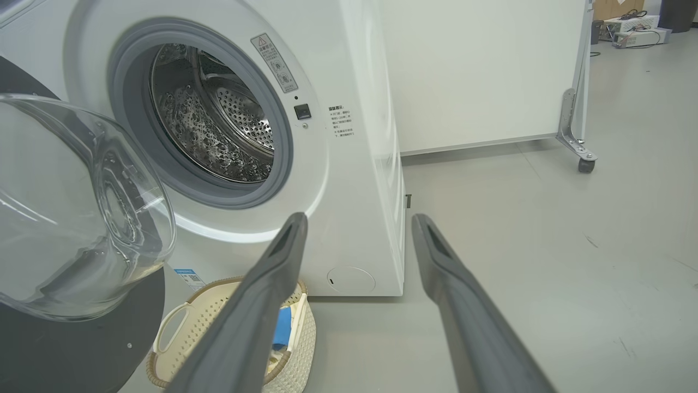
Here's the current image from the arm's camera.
Input: What's the distance between point (470, 71) and point (156, 27)? (in m) A rough figure will do. Answer in a sentence.
Output: Point (470, 71) and point (156, 27) are 0.81 m apart.
Input: How far away from the viewer does point (471, 91) sit? (in m) A rough figure will do. Answer in a sentence.
Output: The range from the camera to point (471, 91) is 0.85 m.
Input: How far from the camera would you say point (385, 248) is? (in m) A rough figure will do. Answer in a sentence.
Output: From the viewpoint of this photo, point (385, 248) is 0.49 m away.
Input: Work out how far point (156, 27) is from the camera's viewpoint. (in m) A rough figure will do. Answer in a sentence.
Output: The picture puts point (156, 27) at a depth of 0.34 m.
